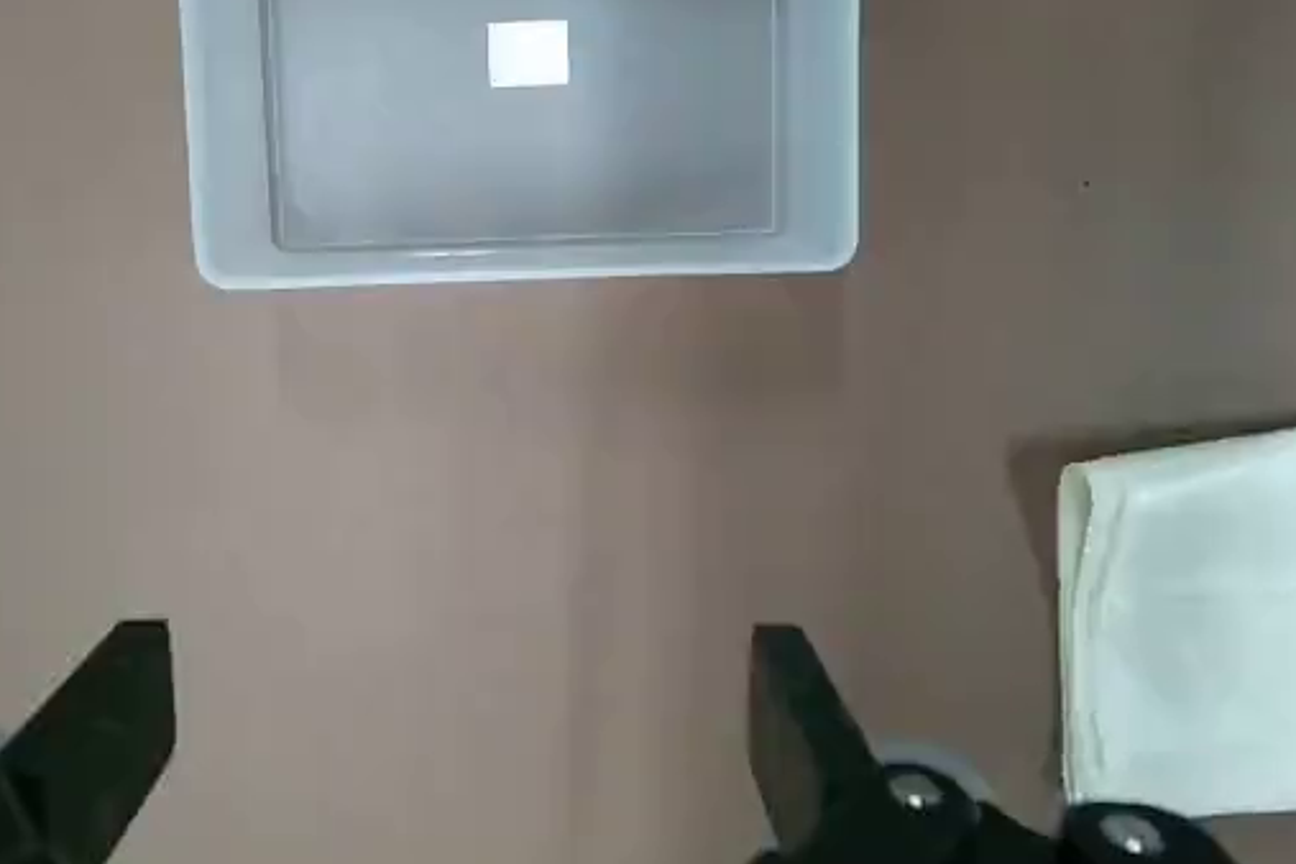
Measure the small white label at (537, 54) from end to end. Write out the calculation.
Actual span ≈ 4.5 cm
Edges: (489, 54), (568, 54)
Apparent span = 568 - 489 = 79 px
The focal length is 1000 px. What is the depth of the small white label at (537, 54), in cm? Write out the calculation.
Depth = focal length * actual span / apparent span = 1000 * 4.5 / 79 = 57.0 cm
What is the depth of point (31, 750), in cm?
10.8
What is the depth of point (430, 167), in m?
0.578
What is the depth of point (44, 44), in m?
0.572
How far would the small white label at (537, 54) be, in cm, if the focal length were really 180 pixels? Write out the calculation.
Depth = focal length * actual span / apparent span = 180 * 4.5 / 79 = 10.3 cm
